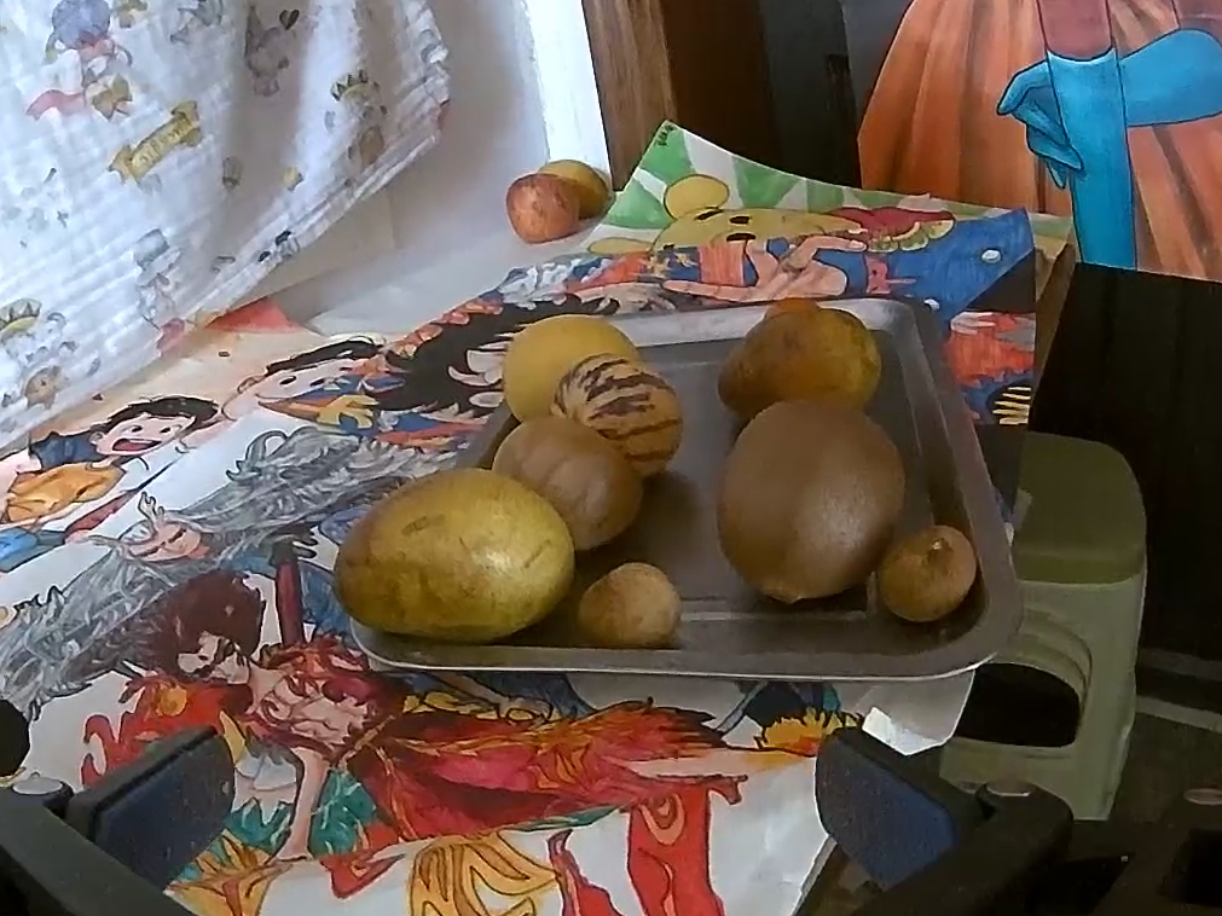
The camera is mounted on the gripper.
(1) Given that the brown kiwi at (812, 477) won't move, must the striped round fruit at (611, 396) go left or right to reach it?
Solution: right
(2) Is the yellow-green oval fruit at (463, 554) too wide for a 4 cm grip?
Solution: yep
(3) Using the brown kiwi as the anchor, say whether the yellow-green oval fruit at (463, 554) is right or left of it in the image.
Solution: left
